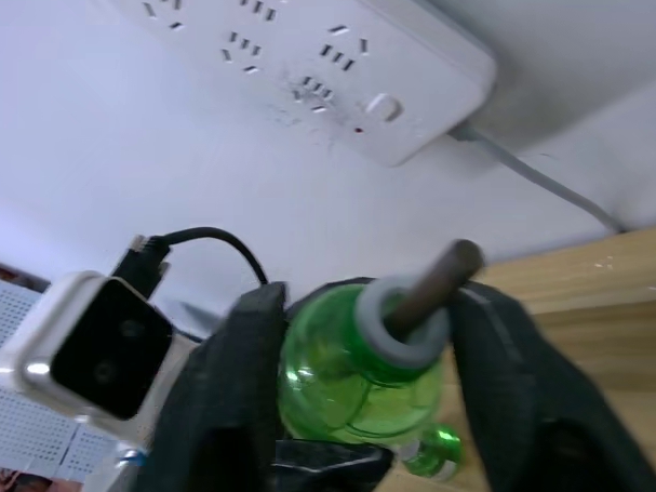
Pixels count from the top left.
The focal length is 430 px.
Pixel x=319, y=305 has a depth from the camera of 10.7 centimetres.
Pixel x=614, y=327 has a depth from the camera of 27.7 centimetres.
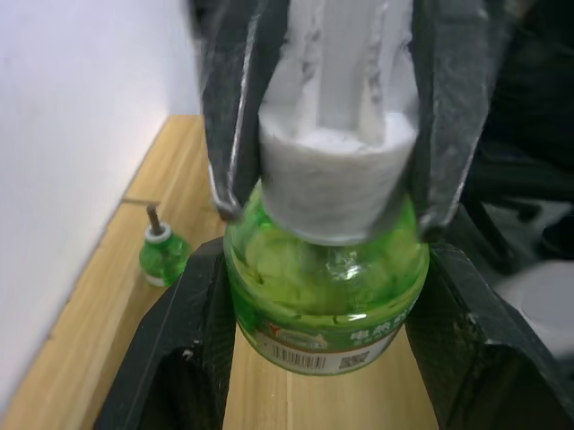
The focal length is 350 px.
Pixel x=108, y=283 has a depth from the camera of 31.9 centimetres.
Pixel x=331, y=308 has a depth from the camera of 6.0 centimetres.
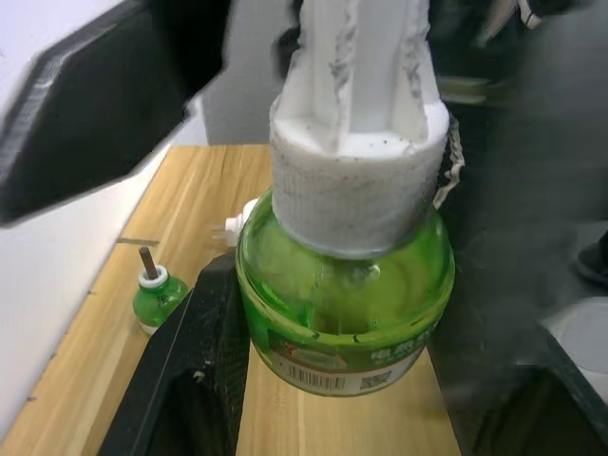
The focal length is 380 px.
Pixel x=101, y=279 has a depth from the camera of 34.9 centimetres.
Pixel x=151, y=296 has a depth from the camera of 27.9 centimetres.
